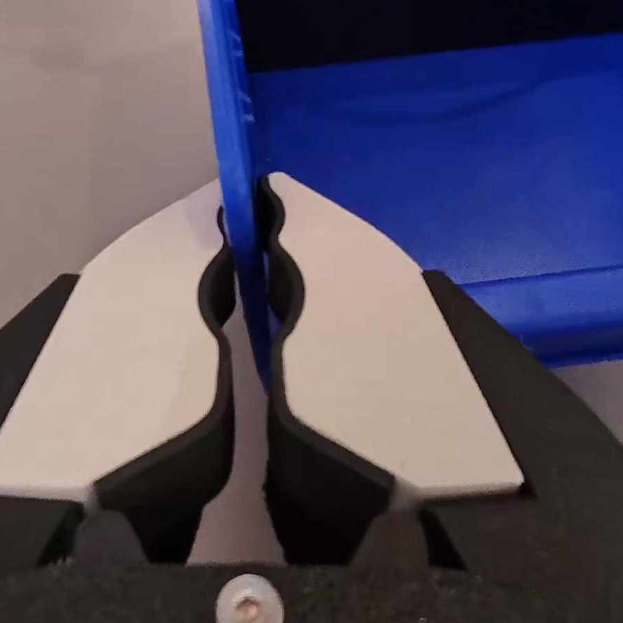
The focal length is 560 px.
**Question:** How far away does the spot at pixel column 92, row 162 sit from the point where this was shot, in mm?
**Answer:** 290mm

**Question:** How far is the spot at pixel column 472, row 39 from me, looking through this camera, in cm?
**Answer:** 23.5cm

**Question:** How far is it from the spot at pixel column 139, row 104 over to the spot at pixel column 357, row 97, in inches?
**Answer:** 5.9in

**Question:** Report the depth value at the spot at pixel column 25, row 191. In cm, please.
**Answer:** 28.0cm

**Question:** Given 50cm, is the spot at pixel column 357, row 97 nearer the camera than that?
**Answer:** Yes

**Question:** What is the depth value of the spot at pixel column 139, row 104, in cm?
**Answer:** 31.0cm

